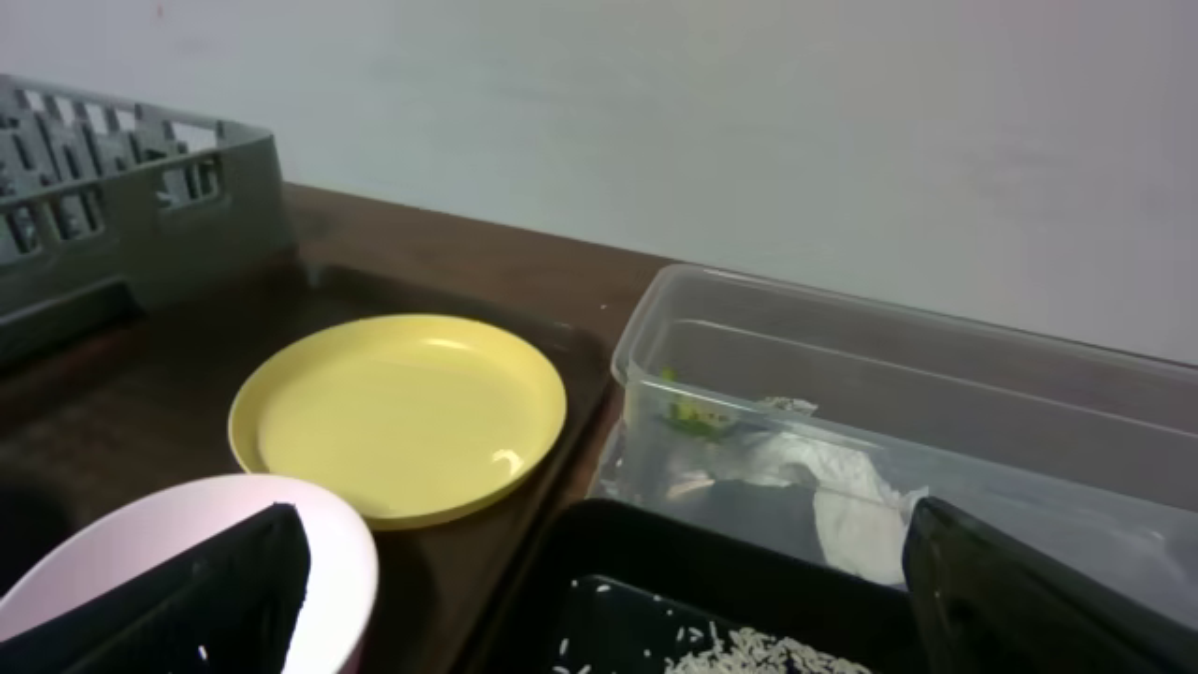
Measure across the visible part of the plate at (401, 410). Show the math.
Actual span ≈ 18.1 cm
Edges: (229, 422), (562, 422)
Apparent span = 562 - 229 = 333 px
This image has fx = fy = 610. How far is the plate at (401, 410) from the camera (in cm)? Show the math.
Depth = focal length × actual span / apparent span = 610 × 18.1 / 333 = 33.2 cm
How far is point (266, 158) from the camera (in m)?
0.52
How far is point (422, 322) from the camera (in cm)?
42.9
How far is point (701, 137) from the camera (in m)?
0.56
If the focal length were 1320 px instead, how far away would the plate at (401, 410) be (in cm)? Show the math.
Depth = focal length × actual span / apparent span = 1320 × 18.1 / 333 = 71.7 cm
